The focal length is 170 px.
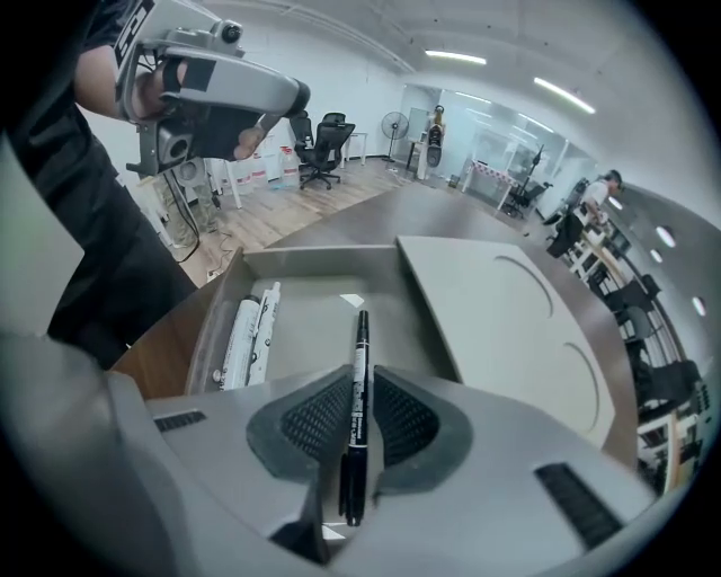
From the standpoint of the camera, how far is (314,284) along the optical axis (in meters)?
0.156

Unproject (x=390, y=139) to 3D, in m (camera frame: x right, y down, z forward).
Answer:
(0.753, -4.146, 3.873)

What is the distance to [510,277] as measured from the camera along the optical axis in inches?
5.28

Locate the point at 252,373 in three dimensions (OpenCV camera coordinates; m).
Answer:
(-0.073, 0.058, 0.093)

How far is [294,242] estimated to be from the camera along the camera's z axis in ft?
0.667

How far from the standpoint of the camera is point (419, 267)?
12.5 cm

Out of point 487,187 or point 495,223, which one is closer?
point 495,223

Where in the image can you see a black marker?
(358, 373)

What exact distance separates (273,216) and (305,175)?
1.303m

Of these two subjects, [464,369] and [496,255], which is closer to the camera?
[464,369]

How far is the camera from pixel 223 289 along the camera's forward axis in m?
0.103

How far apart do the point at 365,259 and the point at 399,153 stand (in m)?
5.563

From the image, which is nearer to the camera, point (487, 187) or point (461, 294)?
point (461, 294)

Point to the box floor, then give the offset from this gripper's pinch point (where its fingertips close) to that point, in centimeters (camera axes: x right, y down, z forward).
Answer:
(317, 328), offset (-3.0, -1.9, 2.4)

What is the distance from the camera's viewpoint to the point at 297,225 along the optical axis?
5.039ft

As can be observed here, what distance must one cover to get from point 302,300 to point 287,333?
0.105 ft

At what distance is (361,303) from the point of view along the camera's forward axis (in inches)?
5.87

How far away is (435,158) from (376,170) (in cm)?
119.8

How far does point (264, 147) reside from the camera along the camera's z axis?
1954 millimetres
